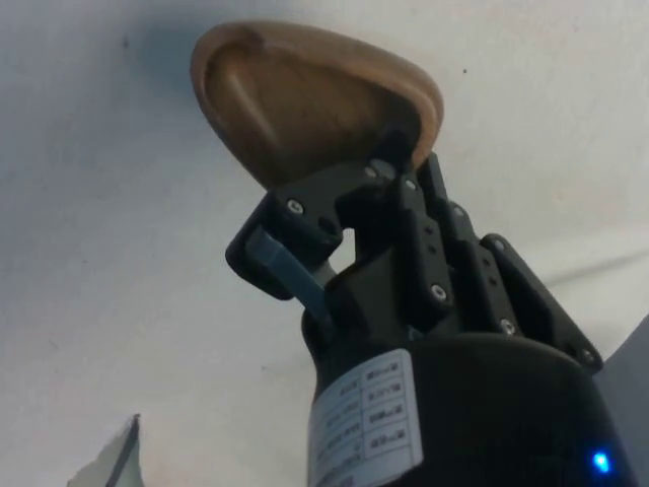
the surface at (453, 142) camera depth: 37 cm
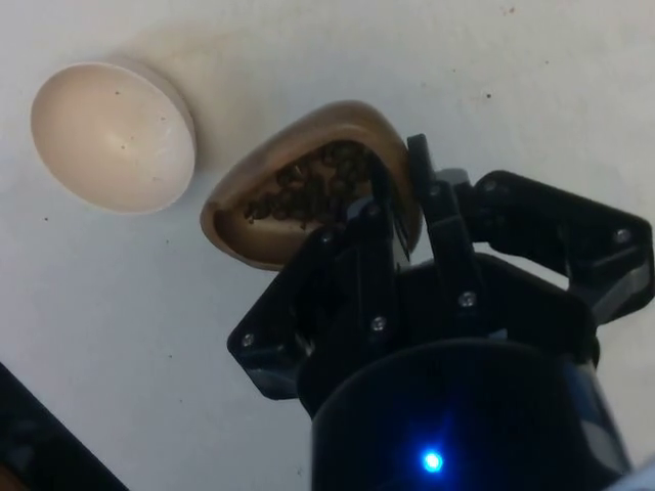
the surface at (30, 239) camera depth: 57 cm
